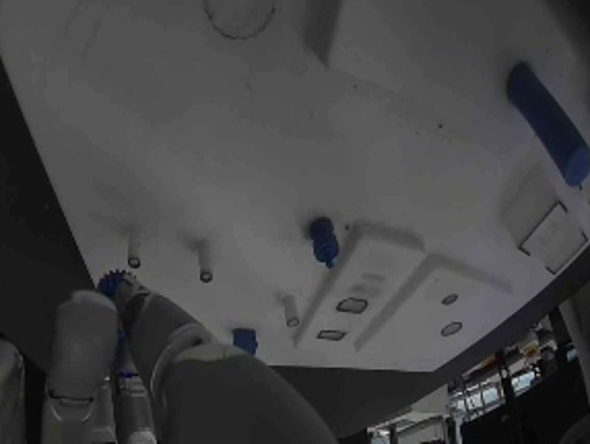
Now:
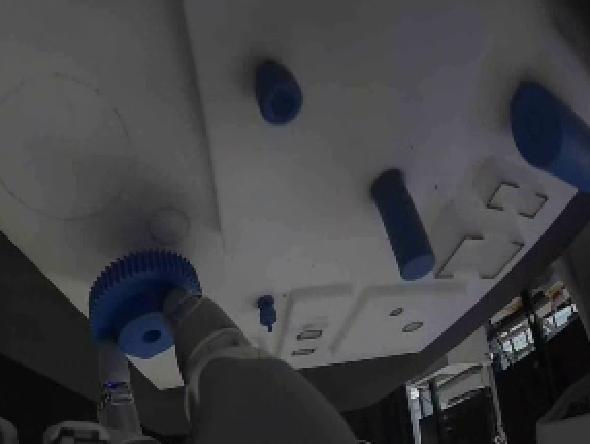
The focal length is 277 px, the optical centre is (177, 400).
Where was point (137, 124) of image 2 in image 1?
out of view
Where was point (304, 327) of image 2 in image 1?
[352, 289]
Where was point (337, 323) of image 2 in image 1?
[385, 297]
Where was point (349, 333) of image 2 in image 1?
[390, 319]
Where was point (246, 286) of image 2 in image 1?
[309, 187]
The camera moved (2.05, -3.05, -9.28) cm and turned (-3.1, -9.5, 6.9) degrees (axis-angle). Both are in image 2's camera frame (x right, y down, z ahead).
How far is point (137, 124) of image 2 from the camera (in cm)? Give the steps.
Match in image 1: out of view, so can't triangulate
Estimated depth ≈ 8.7 cm
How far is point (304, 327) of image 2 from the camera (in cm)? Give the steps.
Match in image 1: (352, 289)
Lens distortion: too large to triangulate
Estimated depth ≈ 22.7 cm
